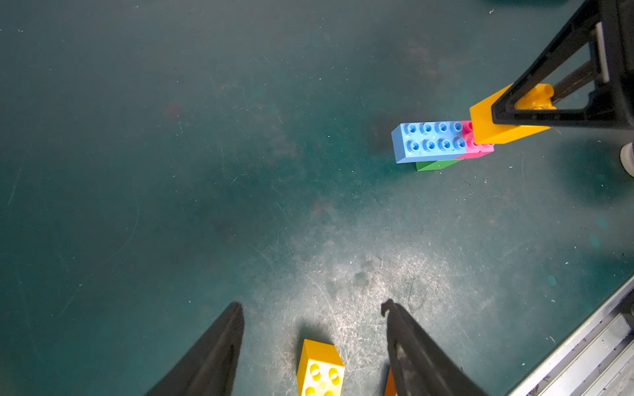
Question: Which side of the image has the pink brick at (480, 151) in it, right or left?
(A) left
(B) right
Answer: (B) right

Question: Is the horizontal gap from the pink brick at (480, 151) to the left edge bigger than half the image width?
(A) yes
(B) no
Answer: (A) yes

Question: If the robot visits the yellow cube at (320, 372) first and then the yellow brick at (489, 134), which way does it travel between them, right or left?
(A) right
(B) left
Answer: (A) right

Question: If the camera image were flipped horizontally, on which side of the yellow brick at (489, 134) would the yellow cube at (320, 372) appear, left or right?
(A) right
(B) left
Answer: (A) right

